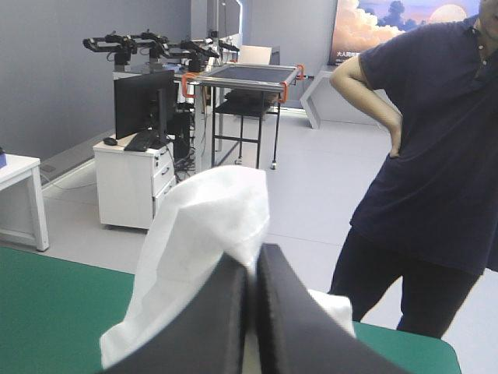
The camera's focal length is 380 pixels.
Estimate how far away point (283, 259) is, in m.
0.105
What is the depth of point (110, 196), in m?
2.624
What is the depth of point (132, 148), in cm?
246.5
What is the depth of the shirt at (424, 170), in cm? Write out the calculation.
Actual size ≈ 66.5 cm
Edge pixels: (424, 26), (424, 259)
Apparent size = 259 - 26 = 233 px
Distance = focal length * actual size / apparent size = 380 * 66.5 / 233 = 108.5 cm
